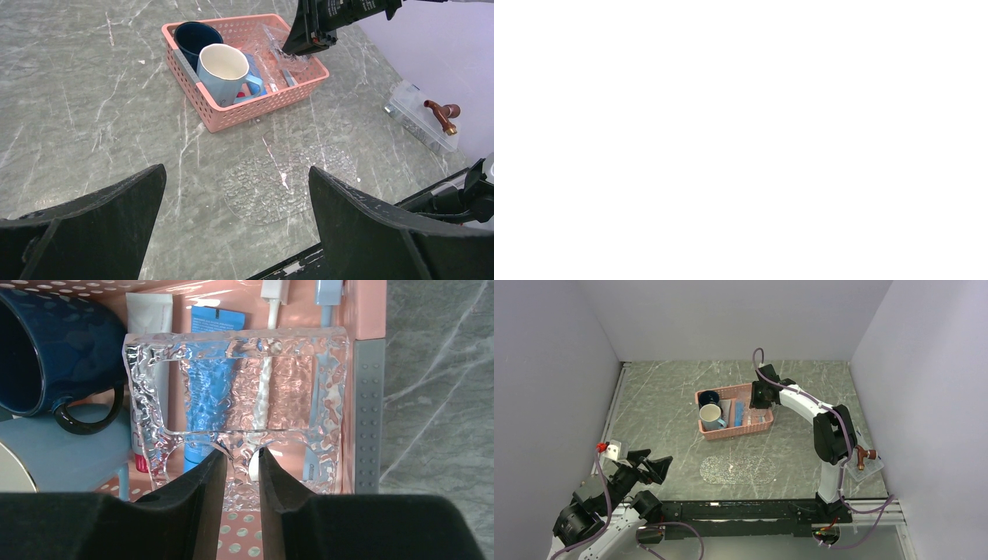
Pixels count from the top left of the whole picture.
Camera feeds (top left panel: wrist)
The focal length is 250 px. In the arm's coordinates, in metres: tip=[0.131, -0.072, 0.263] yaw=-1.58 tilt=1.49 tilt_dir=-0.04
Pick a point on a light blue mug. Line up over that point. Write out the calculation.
Light blue mug: at (224, 70)
Going straight down, the gripper lands at: (180, 251)
Gap right in the image ≈ 0.019 m
Gap up in the image ≈ 0.267 m
Image right, in the arm's axes = (cos(yaw), sin(yaw)) = (cos(-1.58), sin(-1.58)) = (-0.009, -1.000)
Image up, in the arm's axes = (-sin(yaw), cos(yaw)) = (1.000, -0.009)
Move = gap right · image right + gap up · image up = 0.019 · (-0.009, -1.000) + 0.267 · (1.000, -0.009) = (0.267, -0.021) m
New position = tip + move = (0.131, -0.072) + (0.267, -0.021) = (0.398, -0.093) m
Distance to move = √(0.267² + (-0.021)²) = 0.268 m
Lined up before moving (within 0.02 m)? 0.268 ≥ 0.02, so no
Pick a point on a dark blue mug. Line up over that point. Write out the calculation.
Dark blue mug: at (194, 36)
Going straight down, the gripper lands at: (180, 251)
Gap right in the image ≈ -0.040 m, after correcting for the viewing angle (in raw pixels, the point is right of the landing spot)
Gap up in the image ≈ 0.370 m
Image right, in the arm's axes = (cos(yaw), sin(yaw)) = (cos(-1.58), sin(-1.58)) = (-0.009, -1.000)
Image up, in the arm's axes = (-sin(yaw), cos(yaw)) = (1.000, -0.009)
Move = gap right · image right + gap up · image up = -0.040 · (-0.009, -1.000) + 0.370 · (1.000, -0.009) = (0.370, 0.037) m
New position = tip + move = (0.131, -0.072) + (0.370, 0.037) = (0.501, -0.035) m
Distance to move = √(0.370² + 0.037²) = 0.372 m
Lined up before moving (within 0.02 m)? 0.372 ≥ 0.02, so no
